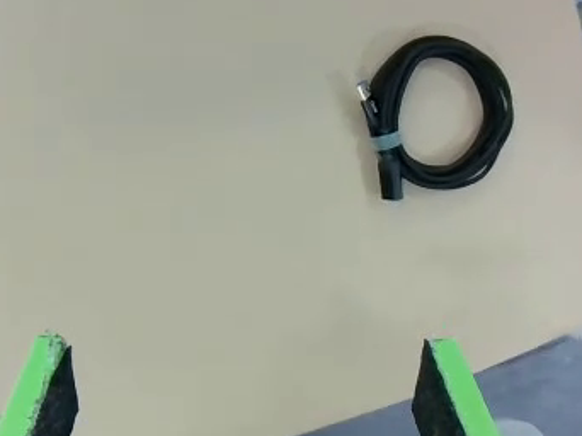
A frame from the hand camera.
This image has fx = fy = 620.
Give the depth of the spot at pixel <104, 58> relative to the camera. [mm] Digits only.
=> 425
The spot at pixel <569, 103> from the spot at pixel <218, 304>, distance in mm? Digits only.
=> 358
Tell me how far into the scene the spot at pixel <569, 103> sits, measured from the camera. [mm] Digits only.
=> 519
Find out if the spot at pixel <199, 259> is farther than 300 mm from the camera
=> Yes.
